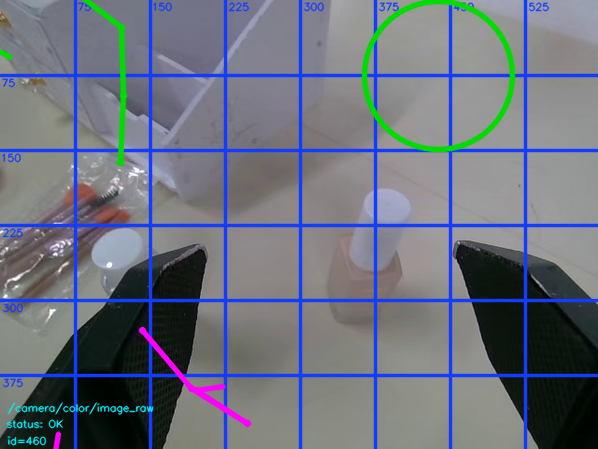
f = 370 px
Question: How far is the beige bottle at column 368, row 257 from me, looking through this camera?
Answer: About 192 mm.

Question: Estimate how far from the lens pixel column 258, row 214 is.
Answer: I'd estimate 305 mm.

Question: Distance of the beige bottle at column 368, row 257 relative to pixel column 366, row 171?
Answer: My estimate is 165 mm.

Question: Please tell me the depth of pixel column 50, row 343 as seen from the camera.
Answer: 236 mm from the camera.

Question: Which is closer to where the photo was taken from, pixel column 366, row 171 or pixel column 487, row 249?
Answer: Pixel column 487, row 249 is the nearer one.

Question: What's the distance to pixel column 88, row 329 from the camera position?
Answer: Depth: 61 mm.

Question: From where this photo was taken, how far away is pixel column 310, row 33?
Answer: 317 mm.

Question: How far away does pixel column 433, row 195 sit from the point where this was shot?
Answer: 327 mm.

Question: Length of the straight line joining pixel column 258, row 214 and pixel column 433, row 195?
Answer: Roughly 156 mm in a straight line.

